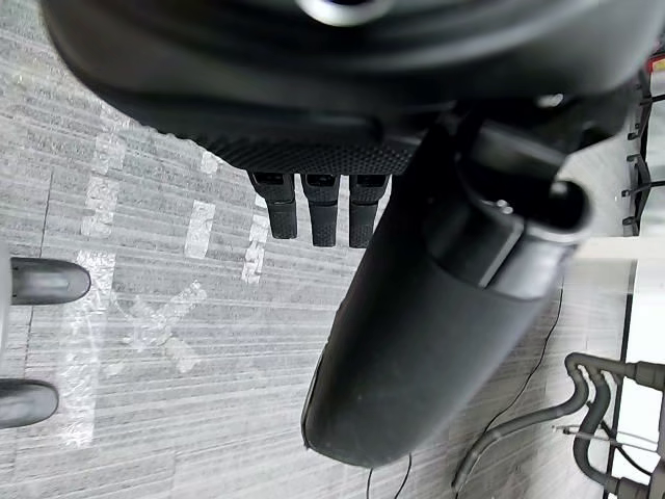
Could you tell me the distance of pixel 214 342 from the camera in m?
0.633

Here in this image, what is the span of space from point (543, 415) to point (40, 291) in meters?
1.370

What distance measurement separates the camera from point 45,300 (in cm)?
45.7

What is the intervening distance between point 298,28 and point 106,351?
658 millimetres

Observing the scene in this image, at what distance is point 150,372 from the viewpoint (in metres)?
0.565

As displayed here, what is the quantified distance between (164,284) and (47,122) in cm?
29.5

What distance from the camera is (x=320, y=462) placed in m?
0.802

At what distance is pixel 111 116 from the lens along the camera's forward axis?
0.498 metres

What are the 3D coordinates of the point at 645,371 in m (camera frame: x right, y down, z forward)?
(0.856, 0.308, 0.881)

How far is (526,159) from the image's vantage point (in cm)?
4.4

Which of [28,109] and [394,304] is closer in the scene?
[394,304]

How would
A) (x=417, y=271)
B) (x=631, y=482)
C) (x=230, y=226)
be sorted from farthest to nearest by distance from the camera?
1. (x=631, y=482)
2. (x=230, y=226)
3. (x=417, y=271)

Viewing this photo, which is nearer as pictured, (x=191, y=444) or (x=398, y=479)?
(x=191, y=444)

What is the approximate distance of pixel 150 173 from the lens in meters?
0.549

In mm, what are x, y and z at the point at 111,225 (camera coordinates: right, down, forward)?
(-399, -67, 523)

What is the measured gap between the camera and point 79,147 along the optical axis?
1.564 feet

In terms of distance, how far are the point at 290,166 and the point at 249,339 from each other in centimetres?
65.1

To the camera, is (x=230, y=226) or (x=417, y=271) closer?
(x=417, y=271)

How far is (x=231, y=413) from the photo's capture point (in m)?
0.654

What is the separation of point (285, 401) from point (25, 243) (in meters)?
0.560

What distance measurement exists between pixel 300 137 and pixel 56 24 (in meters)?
0.035

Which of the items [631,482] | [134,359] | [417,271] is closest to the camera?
[417,271]

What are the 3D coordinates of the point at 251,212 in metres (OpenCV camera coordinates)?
(-0.208, -0.113, 0.672)
